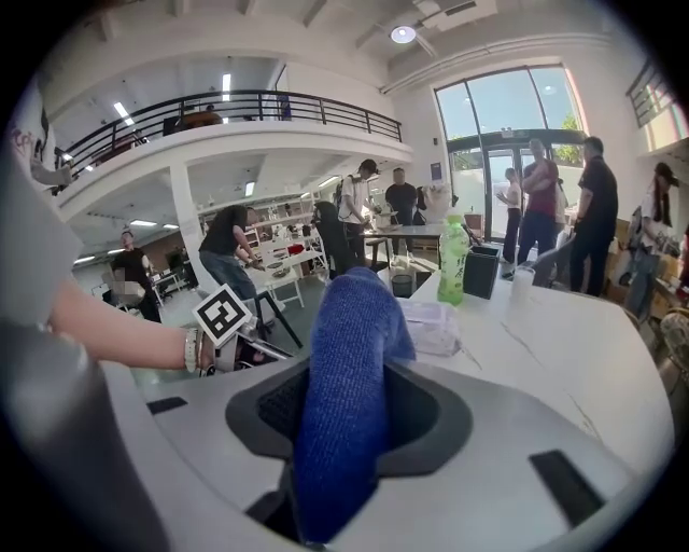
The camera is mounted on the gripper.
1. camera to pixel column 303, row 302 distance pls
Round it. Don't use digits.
two hundred nine centimetres
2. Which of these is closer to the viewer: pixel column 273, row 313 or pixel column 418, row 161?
pixel column 273, row 313
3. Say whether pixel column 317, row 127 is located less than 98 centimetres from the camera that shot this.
nope
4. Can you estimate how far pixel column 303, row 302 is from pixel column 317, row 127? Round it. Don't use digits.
three hundred five centimetres
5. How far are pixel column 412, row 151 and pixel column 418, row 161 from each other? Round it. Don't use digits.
thirty-five centimetres
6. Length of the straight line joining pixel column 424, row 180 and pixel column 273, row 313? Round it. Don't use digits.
four hundred eighty-three centimetres
